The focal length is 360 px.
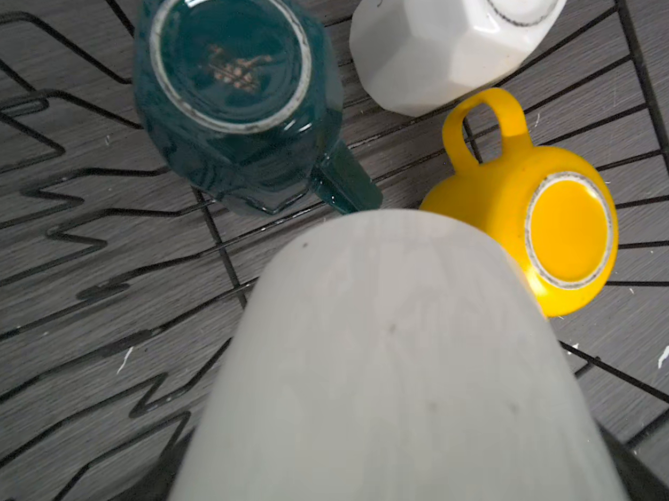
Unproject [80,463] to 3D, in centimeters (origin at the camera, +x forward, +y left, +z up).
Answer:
(24.5, 14.4, -11.5)

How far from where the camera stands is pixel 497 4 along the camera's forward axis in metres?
0.130

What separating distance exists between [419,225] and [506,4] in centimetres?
11.3

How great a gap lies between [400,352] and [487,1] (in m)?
0.137

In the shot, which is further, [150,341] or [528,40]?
[150,341]

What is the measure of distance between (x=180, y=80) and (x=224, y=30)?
0.020 m

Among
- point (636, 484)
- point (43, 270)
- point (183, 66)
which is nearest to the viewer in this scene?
point (636, 484)

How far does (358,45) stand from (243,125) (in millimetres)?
131

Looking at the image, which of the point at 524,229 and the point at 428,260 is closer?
the point at 428,260

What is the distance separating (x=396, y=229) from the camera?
80 millimetres

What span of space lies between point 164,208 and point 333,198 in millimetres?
129

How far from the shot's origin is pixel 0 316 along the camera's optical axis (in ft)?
0.778

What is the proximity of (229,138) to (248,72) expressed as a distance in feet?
0.068

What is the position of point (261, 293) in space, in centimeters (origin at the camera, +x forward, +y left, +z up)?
(8.0, 1.5, -0.8)

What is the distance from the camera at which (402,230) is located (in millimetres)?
80

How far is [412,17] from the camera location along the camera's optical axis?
0.498 feet

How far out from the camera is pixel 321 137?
138 mm

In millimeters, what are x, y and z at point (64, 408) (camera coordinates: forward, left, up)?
(243, 152, -85)

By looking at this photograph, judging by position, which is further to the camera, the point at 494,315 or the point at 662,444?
the point at 662,444

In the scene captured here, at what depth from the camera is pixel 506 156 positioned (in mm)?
164

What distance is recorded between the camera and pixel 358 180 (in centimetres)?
16.7

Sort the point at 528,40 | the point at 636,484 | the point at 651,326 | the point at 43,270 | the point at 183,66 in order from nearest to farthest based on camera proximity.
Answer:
the point at 636,484 < the point at 183,66 < the point at 528,40 < the point at 43,270 < the point at 651,326

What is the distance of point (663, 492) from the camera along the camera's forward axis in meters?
0.060
